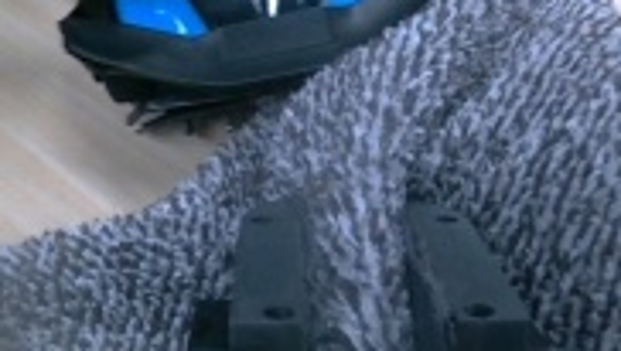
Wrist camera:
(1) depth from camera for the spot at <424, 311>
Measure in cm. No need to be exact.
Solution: Around 8 centimetres
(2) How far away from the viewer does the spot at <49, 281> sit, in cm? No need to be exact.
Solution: Around 10 centimetres
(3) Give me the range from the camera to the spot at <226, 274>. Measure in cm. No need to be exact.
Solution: Around 9 centimetres
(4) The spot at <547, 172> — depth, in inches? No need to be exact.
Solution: Around 3 inches
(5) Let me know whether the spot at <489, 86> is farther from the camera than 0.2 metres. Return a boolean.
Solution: False
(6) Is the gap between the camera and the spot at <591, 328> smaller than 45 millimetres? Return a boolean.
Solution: False
